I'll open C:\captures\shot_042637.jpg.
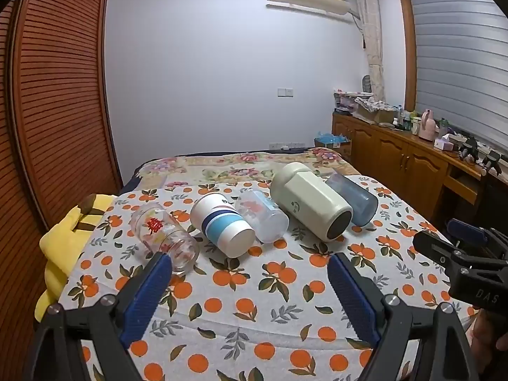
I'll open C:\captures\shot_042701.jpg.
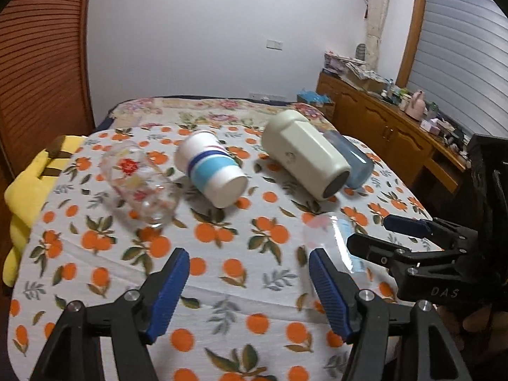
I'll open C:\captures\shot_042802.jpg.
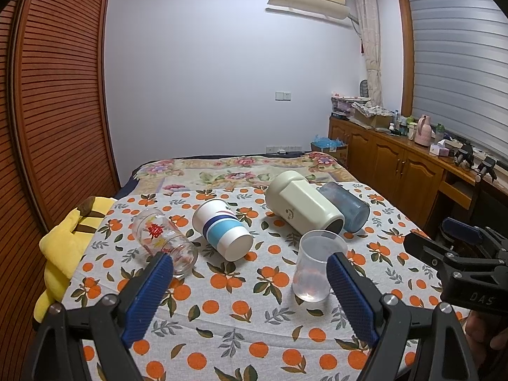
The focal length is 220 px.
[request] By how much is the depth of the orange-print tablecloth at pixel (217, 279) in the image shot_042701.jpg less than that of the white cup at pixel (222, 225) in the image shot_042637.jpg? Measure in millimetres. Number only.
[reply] 87
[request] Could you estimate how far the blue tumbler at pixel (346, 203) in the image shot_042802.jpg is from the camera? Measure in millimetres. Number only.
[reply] 369
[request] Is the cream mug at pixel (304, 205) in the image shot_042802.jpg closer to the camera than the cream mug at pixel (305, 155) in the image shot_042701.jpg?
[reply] No
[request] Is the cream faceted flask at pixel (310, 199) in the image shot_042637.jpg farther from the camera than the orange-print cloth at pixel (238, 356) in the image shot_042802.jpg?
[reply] Yes
